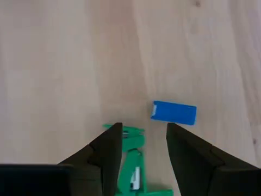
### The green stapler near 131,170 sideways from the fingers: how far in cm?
0.6 centimetres to the left

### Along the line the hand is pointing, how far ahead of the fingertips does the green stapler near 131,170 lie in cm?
3.6 centimetres

